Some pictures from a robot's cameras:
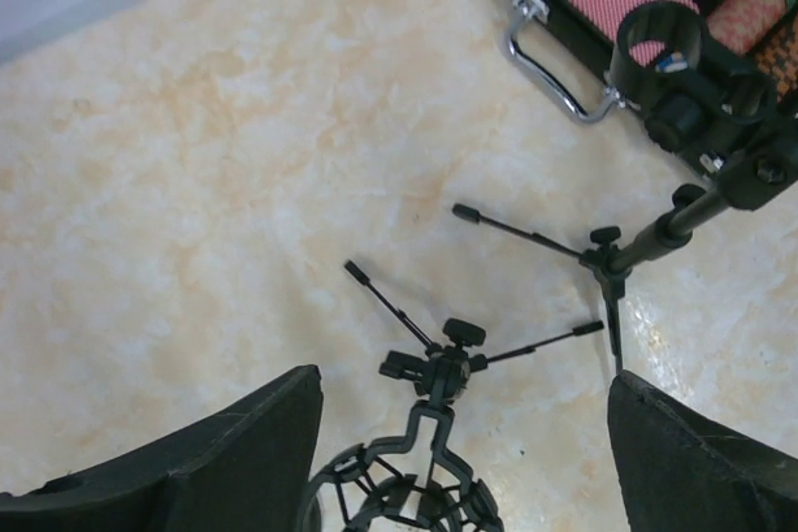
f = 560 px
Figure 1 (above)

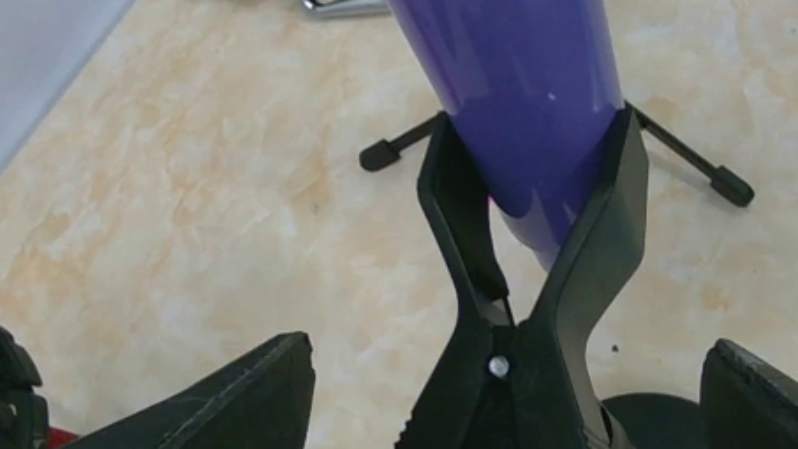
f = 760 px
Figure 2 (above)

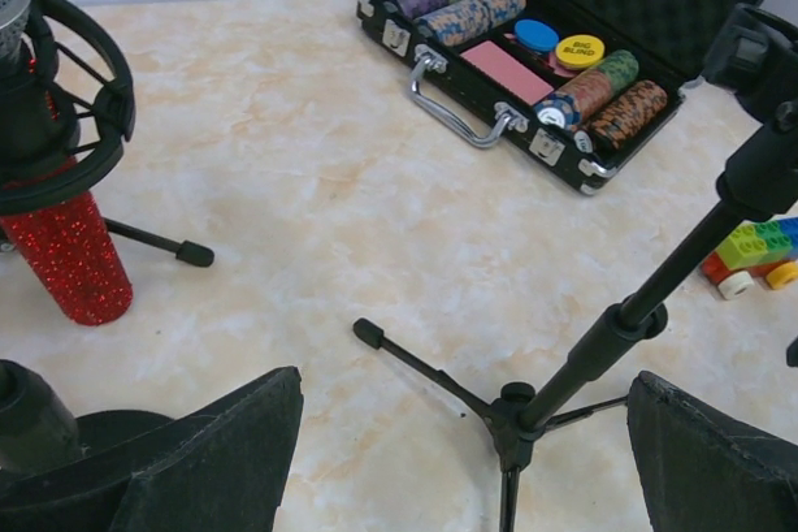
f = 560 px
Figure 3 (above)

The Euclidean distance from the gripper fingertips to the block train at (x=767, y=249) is forty-two centimetres.
